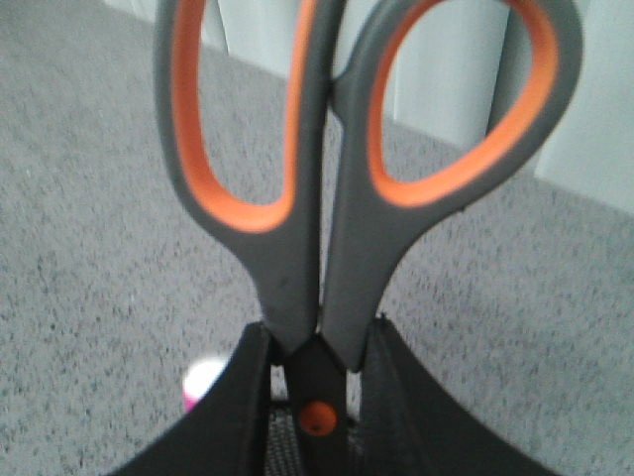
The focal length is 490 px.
Q1. Which is closer to where the photo was taken from, the spot at <463, 370> or the spot at <433, 199>?
A1. the spot at <433, 199>

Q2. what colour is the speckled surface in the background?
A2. grey

Q3. I want to know how far the scissors at <298, 249> is from the camera. I need it in centimetres.
A3. 9.1 cm

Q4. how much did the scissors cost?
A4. i can't tell the price of the scissors from a photo.

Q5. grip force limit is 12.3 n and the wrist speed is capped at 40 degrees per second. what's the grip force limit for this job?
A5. 12.3 n

Q6. Could you estimate how far the spot at <82, 324> is from the camera? I need it in centimetres.
A6. 27.3 cm

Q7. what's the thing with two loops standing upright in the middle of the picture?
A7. a pair of scissors

Q8. Quick one: depth of the spot at <191, 415>? I need it in centimetres.
A8. 7.3 cm

